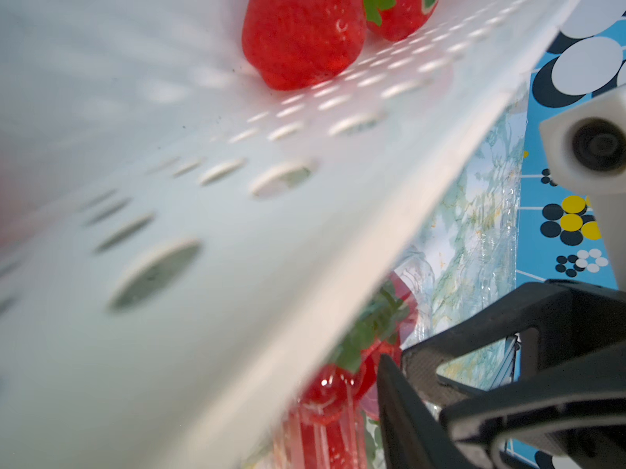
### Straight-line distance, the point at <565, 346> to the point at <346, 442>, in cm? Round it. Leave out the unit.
10

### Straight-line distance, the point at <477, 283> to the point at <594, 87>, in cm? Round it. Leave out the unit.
38

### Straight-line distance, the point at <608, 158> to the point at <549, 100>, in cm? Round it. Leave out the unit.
50

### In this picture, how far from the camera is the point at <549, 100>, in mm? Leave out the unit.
456

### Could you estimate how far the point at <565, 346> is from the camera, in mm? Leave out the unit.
120

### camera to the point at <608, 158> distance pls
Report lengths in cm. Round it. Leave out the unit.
10

